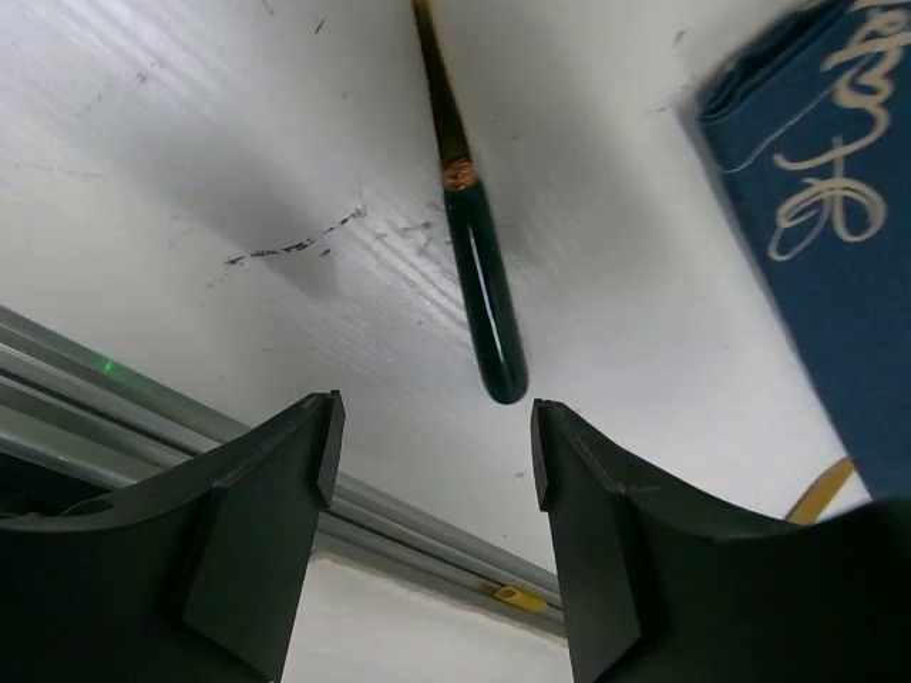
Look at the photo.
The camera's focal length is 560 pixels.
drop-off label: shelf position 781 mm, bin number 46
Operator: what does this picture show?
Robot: a gripper's view of a green-handled utensil on a marked white surface, with blue lettered fabric beside it and metal rails below.
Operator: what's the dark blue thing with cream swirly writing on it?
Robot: it looks like a piece of folded fabric with cursive-style lettering.
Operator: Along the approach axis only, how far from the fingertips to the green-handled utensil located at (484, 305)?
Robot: Around 3.1 cm forward.
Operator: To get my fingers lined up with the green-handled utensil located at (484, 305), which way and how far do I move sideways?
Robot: Best guess: 1.4 cm right.
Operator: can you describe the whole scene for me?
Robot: a slim utensil with a glossy dark green handle lies on a scuffed white surface, between two dark gripper fingers at the bottom of the view. a dark blue fabric item with cream lettering sits on the right. metal rails run diagonally across the lower left, with a small yellow piece near them.
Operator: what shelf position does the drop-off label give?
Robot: 781 mm
